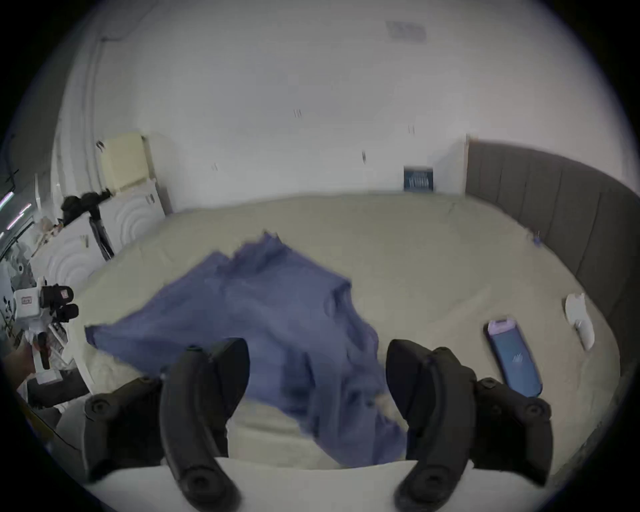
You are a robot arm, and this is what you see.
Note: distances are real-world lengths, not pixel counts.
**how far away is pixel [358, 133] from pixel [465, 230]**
About 75.6 centimeters.

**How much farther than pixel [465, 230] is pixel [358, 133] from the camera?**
About 42.6 centimeters.

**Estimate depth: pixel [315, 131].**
About 89.4 centimeters.

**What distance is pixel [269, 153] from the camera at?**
About 99.0 centimeters.

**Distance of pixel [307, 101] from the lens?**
About 80.5 centimeters.

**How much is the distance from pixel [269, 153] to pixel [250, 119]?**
About 25.8 centimeters.

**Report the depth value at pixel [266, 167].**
About 103.9 centimeters.

